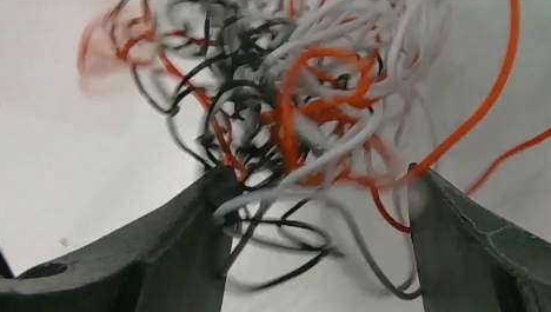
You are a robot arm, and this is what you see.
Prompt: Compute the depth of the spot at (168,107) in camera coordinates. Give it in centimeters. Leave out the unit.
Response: 22.3

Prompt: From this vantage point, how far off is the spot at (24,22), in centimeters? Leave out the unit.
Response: 25.0

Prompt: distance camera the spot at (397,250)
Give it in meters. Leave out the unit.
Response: 0.189

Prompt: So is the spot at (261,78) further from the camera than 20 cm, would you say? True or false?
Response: False.

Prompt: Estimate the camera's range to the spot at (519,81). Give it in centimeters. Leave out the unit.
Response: 18.0

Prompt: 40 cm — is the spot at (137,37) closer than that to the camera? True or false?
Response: True.

